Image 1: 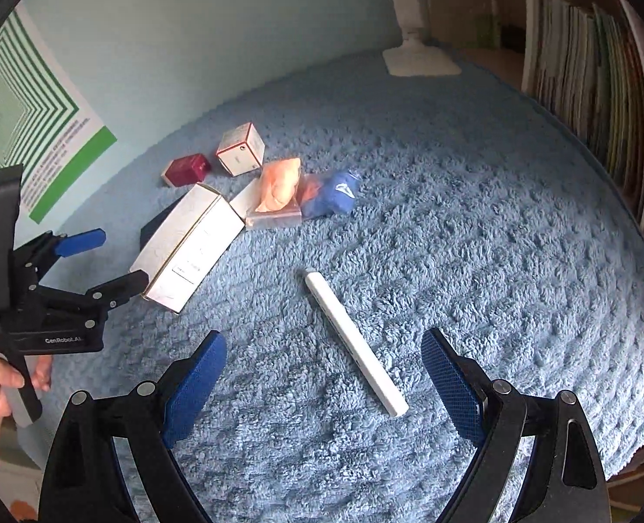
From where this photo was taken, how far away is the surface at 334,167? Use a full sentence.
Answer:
The camera is separated from the surface at 334,167 by 9.8 in.
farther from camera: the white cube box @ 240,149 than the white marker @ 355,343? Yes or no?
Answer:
Yes
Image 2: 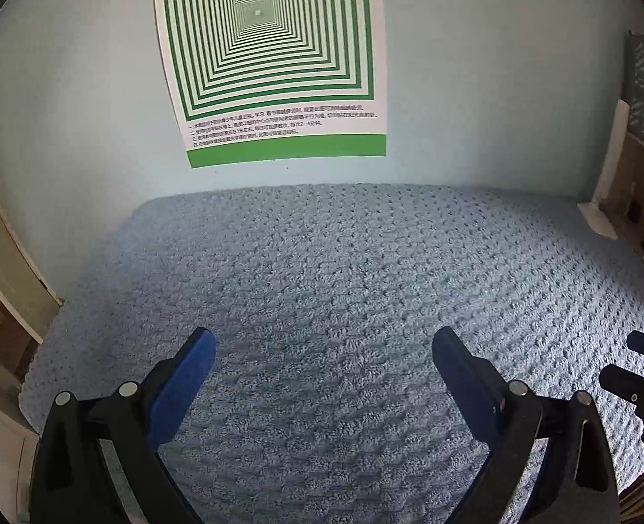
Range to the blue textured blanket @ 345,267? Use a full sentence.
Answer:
The estimated depth of the blue textured blanket @ 345,267 from the camera is 16.3 in.
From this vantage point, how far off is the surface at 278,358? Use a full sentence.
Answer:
The surface at 278,358 lies at roughly 12.1 in from the camera.
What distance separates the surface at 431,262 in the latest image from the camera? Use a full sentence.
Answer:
From the lens, the surface at 431,262 in the latest image is about 15.7 in away.
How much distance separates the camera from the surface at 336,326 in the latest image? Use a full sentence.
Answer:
Measured from the camera, the surface at 336,326 in the latest image is 13.2 in away.
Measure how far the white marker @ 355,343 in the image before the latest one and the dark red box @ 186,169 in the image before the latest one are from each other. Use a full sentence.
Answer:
The estimated distance from the dark red box @ 186,169 in the image before the latest one to the white marker @ 355,343 in the image before the latest one is 11.3 in.
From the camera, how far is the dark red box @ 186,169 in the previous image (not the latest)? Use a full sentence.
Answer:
The distance from the camera to the dark red box @ 186,169 in the previous image (not the latest) is 11.5 in.
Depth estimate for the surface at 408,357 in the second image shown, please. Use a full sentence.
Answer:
The estimated depth of the surface at 408,357 in the second image shown from the camera is 11.4 in.
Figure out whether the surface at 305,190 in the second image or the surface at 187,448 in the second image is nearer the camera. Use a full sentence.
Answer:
Looking at the surface at 187,448 in the second image and the surface at 305,190 in the second image, the camera sits closer to the surface at 187,448 in the second image.
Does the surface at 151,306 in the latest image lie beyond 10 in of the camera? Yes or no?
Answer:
Yes
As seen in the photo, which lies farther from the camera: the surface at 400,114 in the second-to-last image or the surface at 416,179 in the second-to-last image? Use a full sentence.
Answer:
Between the surface at 400,114 in the second-to-last image and the surface at 416,179 in the second-to-last image, the one lying at greater depth is the surface at 400,114 in the second-to-last image.
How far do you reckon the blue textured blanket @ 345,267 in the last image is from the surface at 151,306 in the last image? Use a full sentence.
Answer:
A straight line from the blue textured blanket @ 345,267 in the last image to the surface at 151,306 in the last image would be 12.8 in long.
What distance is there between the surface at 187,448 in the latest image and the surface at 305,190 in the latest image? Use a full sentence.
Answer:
Measured in 3D, the distance from the surface at 187,448 in the latest image to the surface at 305,190 in the latest image is 21.2 in.
